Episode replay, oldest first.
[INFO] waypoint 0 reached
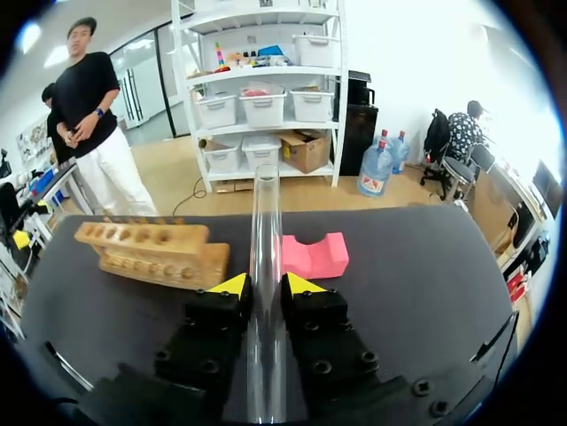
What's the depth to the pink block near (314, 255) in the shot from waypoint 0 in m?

Its depth is about 0.217 meters.

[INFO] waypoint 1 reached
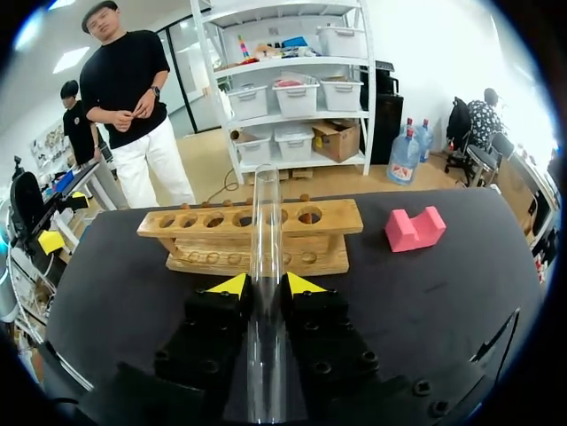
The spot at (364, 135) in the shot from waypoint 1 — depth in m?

1.367 meters.

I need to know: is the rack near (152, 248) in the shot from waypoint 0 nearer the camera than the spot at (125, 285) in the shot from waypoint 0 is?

Yes.

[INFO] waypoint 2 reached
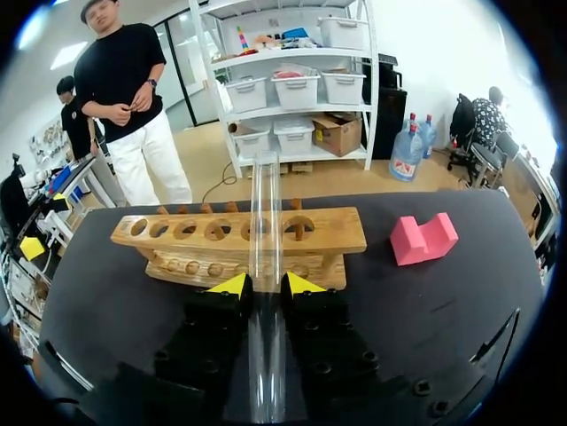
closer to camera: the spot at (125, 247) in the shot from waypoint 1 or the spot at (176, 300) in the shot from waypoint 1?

Should be the spot at (176, 300) in the shot from waypoint 1.

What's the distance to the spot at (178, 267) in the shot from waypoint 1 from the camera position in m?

The depth is 0.223 meters.

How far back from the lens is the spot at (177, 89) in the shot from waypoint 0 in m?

That's 2.458 meters.

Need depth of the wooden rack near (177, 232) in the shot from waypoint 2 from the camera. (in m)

The wooden rack near (177, 232) in the shot from waypoint 2 sits about 0.142 meters away.

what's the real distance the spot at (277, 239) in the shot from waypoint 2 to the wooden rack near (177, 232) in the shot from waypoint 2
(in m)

Somewhere around 0.088 meters.

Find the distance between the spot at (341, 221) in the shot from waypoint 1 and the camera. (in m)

The camera is 0.149 meters from the spot at (341, 221) in the shot from waypoint 1.

